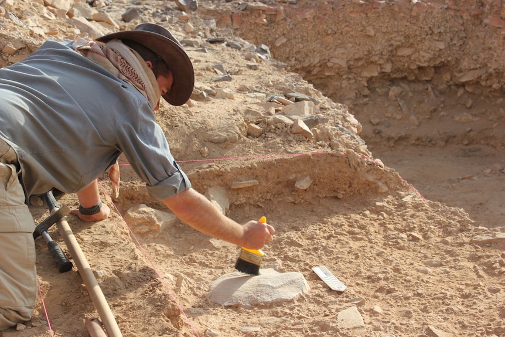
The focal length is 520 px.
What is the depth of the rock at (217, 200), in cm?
376.8
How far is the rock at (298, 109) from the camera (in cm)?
465.6
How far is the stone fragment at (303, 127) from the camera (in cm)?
422.7
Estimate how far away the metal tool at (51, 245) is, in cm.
277.3
